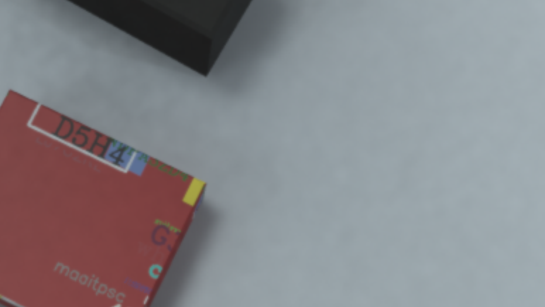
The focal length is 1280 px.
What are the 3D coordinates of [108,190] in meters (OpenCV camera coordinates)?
(-0.061, 0.014, 0.474)

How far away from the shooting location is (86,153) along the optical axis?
477 mm

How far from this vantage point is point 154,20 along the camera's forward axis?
1.590ft

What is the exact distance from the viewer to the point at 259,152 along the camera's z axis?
0.511 meters

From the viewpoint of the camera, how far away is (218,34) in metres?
0.479

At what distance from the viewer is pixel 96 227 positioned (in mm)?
471

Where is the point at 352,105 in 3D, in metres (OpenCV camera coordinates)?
(0.032, -0.019, 0.520)

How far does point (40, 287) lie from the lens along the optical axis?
0.463 metres

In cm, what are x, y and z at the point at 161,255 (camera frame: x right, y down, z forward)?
(-4.1, 3.8, 47.0)

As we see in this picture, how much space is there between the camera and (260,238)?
50.3 centimetres

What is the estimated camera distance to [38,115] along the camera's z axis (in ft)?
1.571

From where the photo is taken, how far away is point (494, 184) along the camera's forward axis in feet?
1.698
